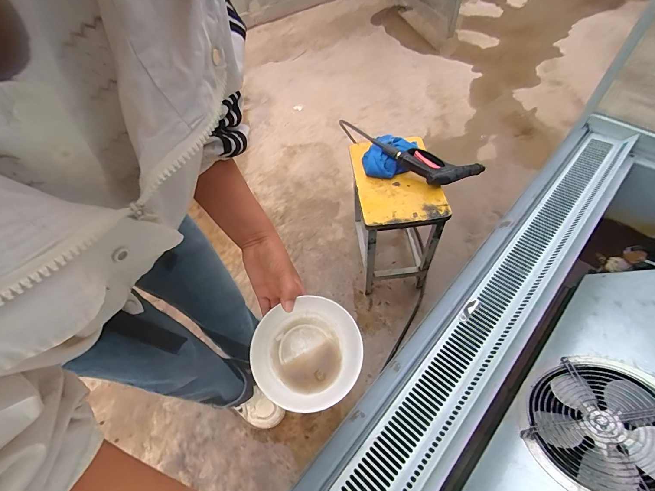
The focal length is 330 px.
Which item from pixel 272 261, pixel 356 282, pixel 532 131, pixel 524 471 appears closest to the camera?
pixel 272 261

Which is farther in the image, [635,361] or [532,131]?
[532,131]

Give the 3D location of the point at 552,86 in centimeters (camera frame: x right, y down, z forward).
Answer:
(134.1, -94.9, 192.1)

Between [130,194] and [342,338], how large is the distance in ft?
1.058

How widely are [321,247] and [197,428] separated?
2.492 ft

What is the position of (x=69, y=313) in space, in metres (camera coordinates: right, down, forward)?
(-0.139, 0.037, 0.181)

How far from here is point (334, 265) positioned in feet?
4.307

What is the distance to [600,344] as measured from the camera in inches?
24.26

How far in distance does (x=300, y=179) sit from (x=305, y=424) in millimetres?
1069

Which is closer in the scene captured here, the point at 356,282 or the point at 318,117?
the point at 356,282

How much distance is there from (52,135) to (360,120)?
1.800 metres

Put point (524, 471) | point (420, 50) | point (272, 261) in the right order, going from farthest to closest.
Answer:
point (420, 50) → point (524, 471) → point (272, 261)

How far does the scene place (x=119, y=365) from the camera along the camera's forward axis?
0.524m

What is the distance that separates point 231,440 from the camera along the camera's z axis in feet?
3.310

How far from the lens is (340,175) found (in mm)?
1597

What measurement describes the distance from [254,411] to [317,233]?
69.5 centimetres

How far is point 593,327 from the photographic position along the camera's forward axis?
65.2cm

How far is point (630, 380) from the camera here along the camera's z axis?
53.0 cm

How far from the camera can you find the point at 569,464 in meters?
0.494

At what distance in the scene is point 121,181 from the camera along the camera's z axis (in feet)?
0.885

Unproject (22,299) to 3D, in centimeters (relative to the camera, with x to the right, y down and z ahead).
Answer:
(-14.5, 2.6, 16.0)

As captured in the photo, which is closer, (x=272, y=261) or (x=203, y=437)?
(x=272, y=261)

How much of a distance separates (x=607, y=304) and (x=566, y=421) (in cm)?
28.0
